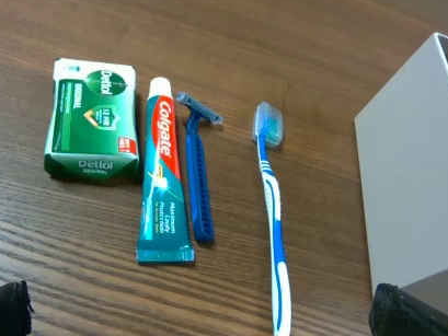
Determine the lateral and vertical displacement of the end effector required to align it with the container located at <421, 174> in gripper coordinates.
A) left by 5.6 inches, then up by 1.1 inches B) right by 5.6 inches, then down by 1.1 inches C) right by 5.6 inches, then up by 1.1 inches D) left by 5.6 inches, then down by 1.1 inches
B
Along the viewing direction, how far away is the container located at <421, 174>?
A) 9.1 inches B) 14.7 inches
A
